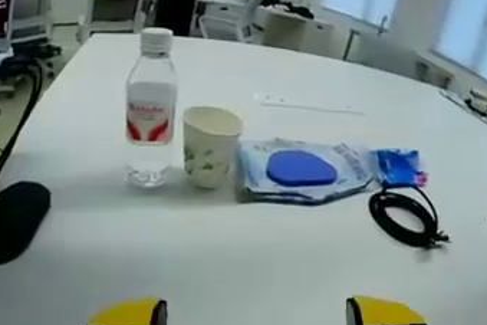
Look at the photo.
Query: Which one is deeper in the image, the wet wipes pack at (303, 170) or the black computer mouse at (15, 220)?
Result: For the black computer mouse at (15, 220) versus the wet wipes pack at (303, 170), the deeper object is the wet wipes pack.
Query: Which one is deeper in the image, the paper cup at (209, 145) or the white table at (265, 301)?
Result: For the white table at (265, 301) versus the paper cup at (209, 145), the deeper object is the paper cup.
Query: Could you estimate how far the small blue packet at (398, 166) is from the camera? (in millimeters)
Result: From the lens, the small blue packet at (398, 166) is about 498 millimeters away.
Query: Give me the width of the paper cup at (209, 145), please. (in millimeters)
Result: The paper cup at (209, 145) measures 57 millimeters across.
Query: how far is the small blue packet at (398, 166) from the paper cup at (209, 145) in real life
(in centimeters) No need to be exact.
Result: The estimated distance from the small blue packet at (398, 166) to the paper cup at (209, 145) is 35 centimeters.
